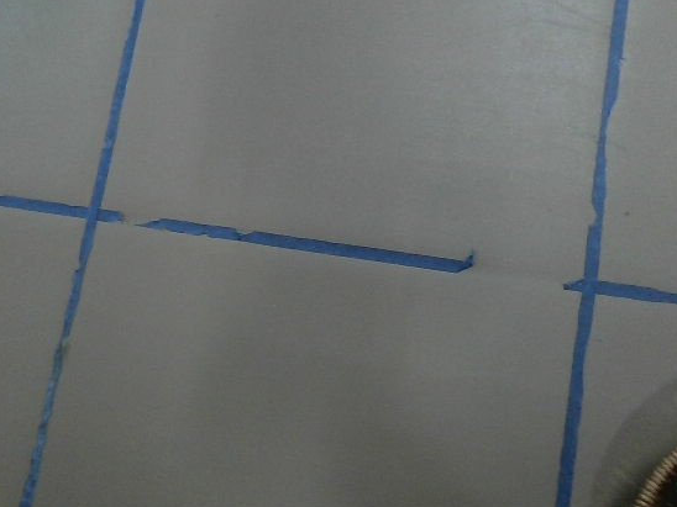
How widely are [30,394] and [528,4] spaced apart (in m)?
0.507

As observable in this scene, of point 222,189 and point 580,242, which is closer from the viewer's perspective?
point 580,242

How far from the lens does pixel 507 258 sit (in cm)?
42.9

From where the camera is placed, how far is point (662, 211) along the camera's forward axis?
420 millimetres

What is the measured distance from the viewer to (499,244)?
43.1cm

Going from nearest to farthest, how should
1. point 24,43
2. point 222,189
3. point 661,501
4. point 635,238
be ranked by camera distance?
point 661,501 → point 635,238 → point 222,189 → point 24,43

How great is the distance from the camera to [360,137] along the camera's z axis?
455mm

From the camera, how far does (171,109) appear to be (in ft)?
1.569

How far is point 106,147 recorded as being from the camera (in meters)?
0.480

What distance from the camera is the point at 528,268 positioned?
1.398ft

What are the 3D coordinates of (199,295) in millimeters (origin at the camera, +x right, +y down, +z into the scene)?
(-111, 33, 453)

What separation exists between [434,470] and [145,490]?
0.717 feet

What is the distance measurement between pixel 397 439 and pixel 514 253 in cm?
16.3

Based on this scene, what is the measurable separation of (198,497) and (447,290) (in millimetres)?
244

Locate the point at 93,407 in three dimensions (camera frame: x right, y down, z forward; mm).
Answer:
(-194, 122, 450)

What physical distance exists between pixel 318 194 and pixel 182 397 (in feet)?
0.627

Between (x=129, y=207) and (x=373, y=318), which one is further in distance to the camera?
(x=129, y=207)

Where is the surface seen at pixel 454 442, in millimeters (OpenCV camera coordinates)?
(83, 136, 415)

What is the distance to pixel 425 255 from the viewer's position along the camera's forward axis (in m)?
0.436

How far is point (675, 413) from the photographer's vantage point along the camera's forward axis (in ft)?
1.313

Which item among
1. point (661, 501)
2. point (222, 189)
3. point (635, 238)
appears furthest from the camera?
point (222, 189)

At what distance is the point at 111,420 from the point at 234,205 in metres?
0.194
